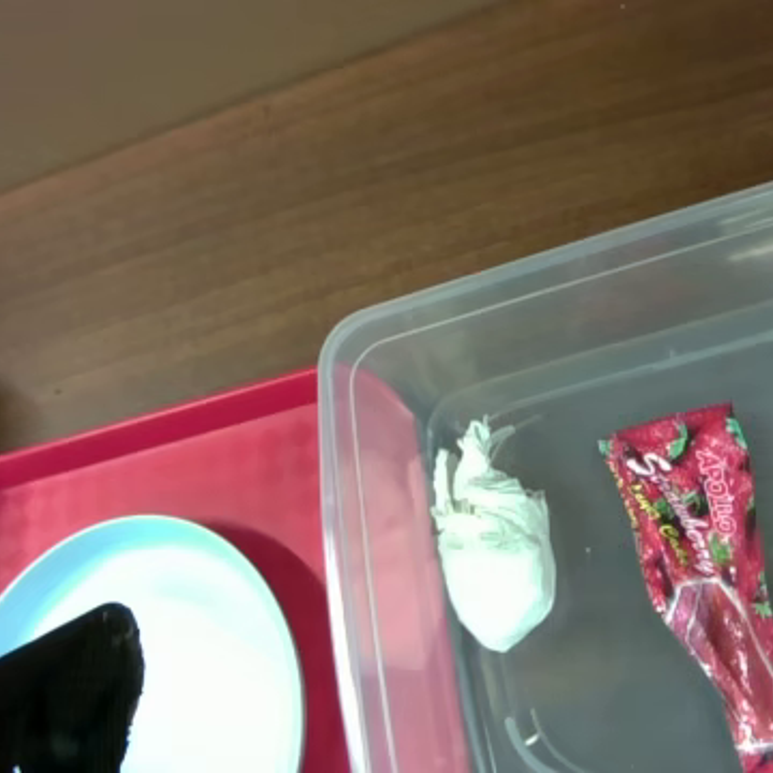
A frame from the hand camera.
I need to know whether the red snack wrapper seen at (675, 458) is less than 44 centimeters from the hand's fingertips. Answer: yes
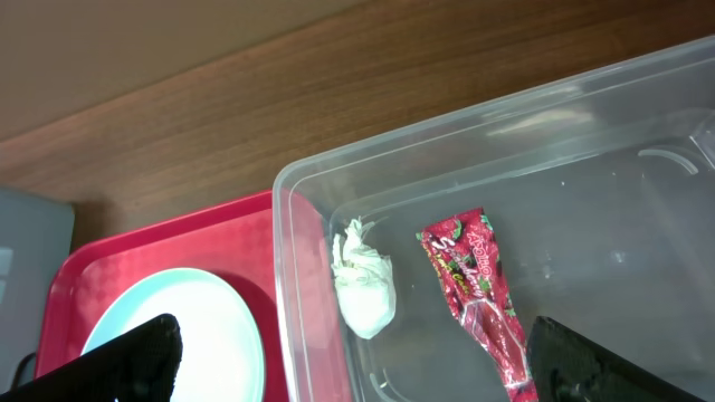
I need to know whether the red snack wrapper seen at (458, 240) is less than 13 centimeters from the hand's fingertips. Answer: no
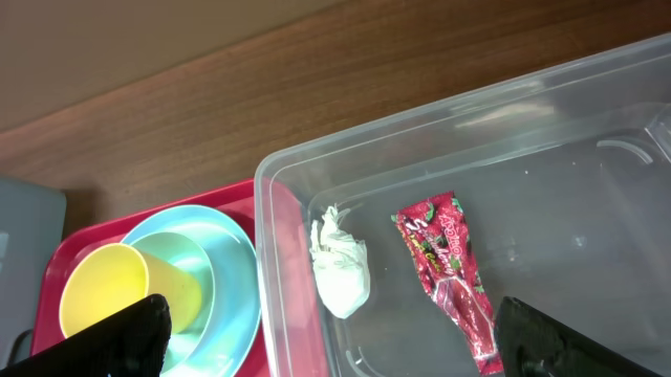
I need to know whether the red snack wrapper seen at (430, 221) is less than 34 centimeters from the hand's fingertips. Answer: yes
